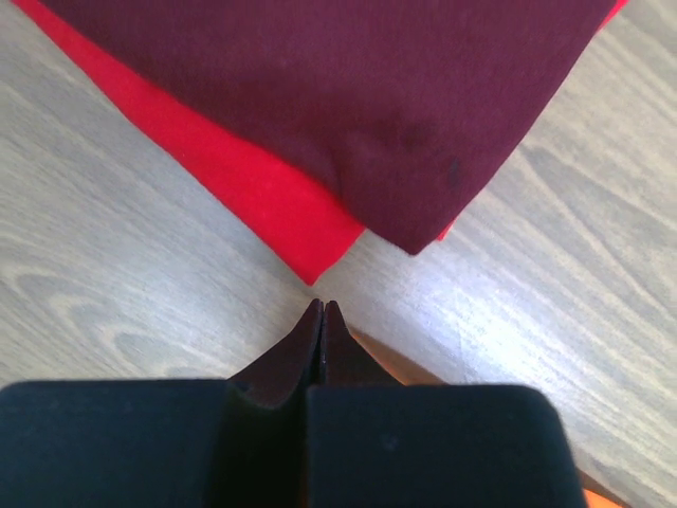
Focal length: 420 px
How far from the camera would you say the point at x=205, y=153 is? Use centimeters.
14.7 centimetres
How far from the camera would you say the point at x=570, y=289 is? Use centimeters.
18.5 centimetres
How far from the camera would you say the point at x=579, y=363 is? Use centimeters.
19.1 centimetres
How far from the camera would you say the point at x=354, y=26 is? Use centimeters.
11.7 centimetres
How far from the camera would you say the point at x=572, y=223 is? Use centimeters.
18.0 centimetres
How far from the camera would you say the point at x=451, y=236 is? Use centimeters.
17.8 centimetres
